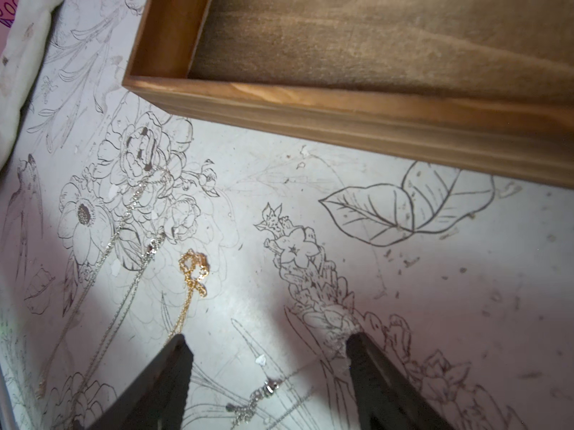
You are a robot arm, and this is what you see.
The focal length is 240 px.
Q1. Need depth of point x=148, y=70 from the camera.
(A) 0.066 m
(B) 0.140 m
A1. (B)

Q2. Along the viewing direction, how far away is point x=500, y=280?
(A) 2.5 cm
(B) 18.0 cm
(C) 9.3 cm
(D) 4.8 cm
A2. (C)

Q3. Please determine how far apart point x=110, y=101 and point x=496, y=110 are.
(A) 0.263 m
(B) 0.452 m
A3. (A)

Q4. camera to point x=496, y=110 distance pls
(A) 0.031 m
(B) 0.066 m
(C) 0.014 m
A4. (B)

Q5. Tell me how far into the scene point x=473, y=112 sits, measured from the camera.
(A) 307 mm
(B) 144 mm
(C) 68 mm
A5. (C)

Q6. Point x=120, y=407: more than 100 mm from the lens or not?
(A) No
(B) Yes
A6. (A)

